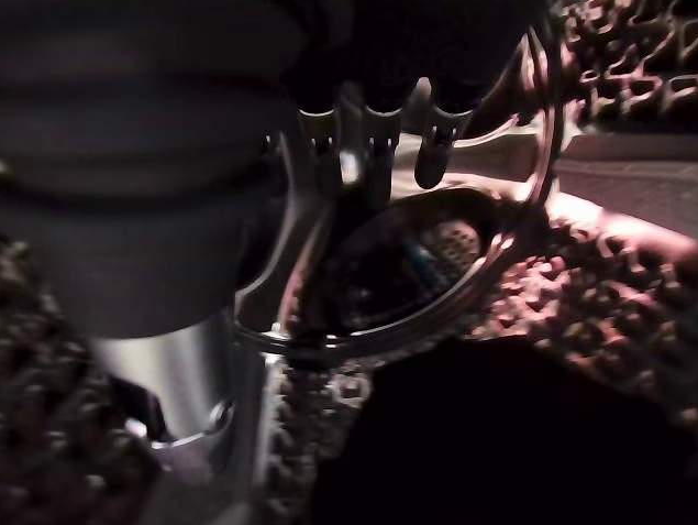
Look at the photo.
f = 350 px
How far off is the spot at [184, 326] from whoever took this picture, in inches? Approximately 2.6 inches.
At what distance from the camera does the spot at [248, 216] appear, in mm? Approximately 63 millimeters.
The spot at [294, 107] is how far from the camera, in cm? Approximately 6.2 centimeters.
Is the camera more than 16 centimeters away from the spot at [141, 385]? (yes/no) No.
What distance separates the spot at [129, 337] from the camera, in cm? Approximately 6.2 centimeters.
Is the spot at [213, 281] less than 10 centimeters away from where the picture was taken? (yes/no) Yes.
